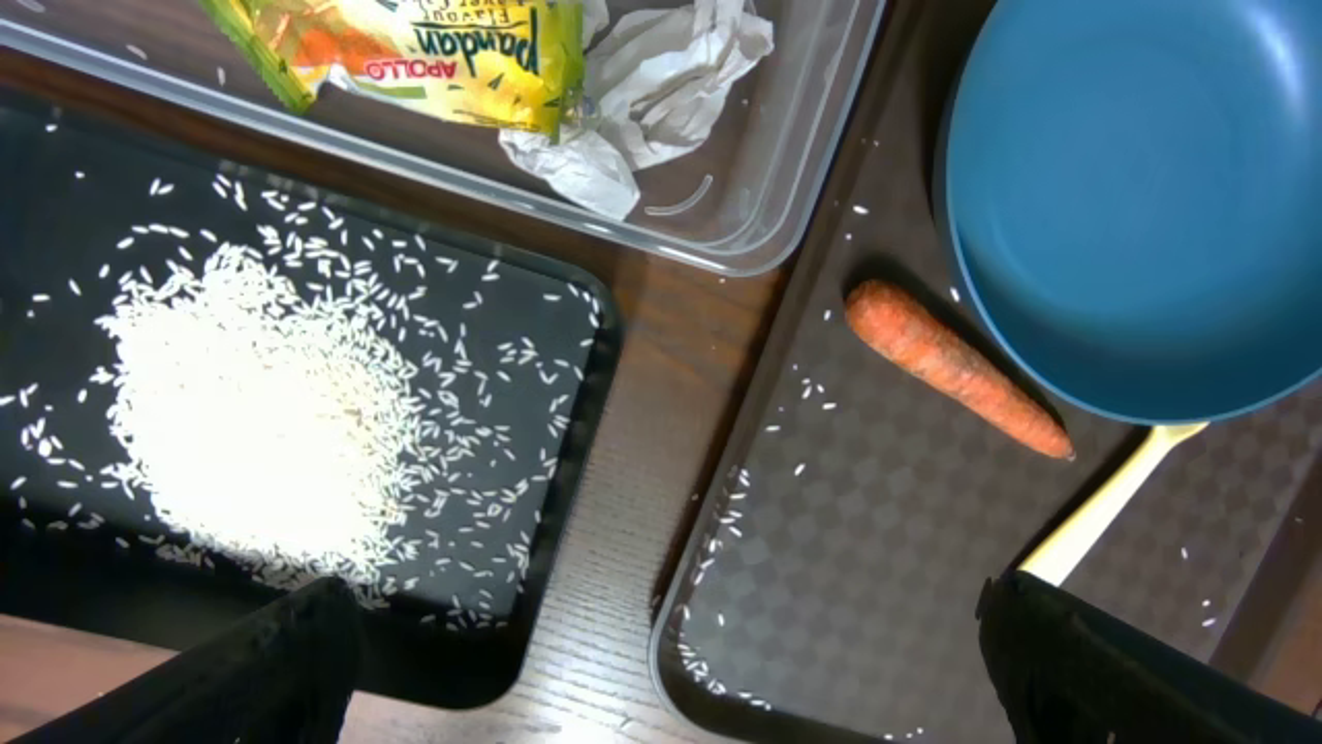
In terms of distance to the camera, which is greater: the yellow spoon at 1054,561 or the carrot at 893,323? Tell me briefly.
Probably the yellow spoon.
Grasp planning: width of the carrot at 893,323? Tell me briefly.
Approximately 0.021 m.
